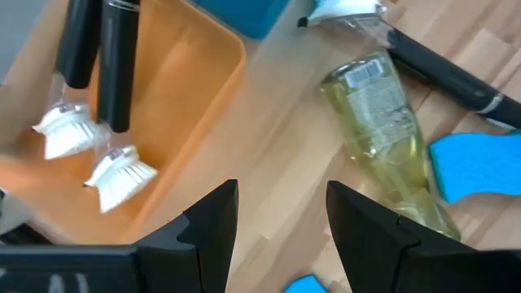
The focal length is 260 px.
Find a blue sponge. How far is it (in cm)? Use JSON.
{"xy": [476, 159], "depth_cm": 27.1}
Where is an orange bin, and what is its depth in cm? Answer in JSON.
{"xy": [190, 62], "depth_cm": 30.3}
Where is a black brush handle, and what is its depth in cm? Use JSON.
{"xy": [120, 24], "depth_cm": 22.8}
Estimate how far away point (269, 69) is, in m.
0.299
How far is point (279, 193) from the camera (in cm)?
30.8
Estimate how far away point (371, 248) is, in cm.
7.2
